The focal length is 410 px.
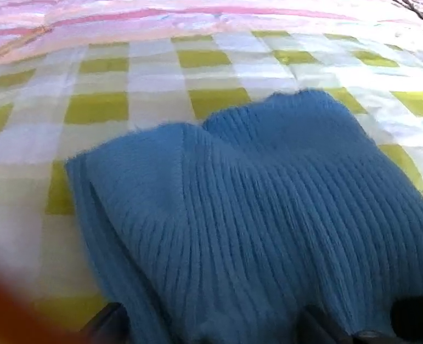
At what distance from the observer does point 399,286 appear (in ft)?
0.472

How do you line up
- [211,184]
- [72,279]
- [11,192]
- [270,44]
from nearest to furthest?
[211,184], [72,279], [11,192], [270,44]

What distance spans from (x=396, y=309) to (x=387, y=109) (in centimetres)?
29.0

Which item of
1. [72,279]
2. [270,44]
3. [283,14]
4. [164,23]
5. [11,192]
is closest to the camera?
[72,279]

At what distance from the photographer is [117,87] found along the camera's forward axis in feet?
1.274

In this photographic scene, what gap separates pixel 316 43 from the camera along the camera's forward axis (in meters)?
0.529

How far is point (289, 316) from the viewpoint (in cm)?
13.6

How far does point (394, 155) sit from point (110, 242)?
0.244 meters

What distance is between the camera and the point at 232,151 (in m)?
0.209

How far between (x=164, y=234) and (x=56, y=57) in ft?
1.341

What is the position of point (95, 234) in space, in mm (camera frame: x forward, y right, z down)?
(170, -50, 26)

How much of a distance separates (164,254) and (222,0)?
2.294ft

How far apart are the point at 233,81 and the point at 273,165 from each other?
0.768ft

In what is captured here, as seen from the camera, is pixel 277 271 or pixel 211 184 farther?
pixel 211 184

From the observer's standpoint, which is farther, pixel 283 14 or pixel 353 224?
pixel 283 14

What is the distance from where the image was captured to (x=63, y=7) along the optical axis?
742 mm

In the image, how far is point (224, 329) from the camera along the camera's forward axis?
0.125m

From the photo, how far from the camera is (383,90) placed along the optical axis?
420 millimetres

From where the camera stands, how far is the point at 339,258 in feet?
0.485

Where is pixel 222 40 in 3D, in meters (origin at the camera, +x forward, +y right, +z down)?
(0.528, 0.014, -0.176)

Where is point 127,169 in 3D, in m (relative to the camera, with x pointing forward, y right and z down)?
(0.187, -0.038, -0.001)

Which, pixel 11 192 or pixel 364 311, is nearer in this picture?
pixel 364 311
